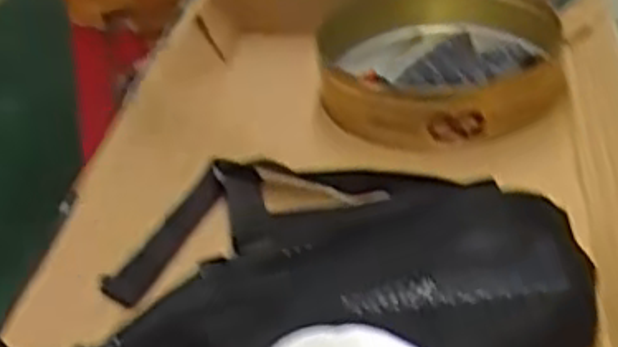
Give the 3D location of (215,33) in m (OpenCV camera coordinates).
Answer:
(-0.078, -0.119, 0.813)

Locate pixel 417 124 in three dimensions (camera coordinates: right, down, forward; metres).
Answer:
(0.075, -0.034, 0.647)

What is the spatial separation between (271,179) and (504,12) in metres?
0.28

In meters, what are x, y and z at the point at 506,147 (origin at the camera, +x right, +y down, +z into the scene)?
(0.144, -0.019, 0.673)

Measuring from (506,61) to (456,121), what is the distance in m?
0.10

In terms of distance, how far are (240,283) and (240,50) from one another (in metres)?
0.37

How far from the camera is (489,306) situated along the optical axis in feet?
1.53

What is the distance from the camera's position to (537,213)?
1.645 ft

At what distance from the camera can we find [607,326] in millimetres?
488

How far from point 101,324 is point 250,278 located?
0.12 meters

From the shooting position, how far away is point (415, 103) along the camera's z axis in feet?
2.09

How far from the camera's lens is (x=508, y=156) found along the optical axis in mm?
670

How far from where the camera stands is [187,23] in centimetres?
80.4

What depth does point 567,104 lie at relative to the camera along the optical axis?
0.69 m

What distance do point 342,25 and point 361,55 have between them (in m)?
0.03

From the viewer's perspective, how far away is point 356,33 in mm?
802

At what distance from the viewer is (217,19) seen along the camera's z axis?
0.80m

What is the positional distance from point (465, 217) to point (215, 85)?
0.34 meters
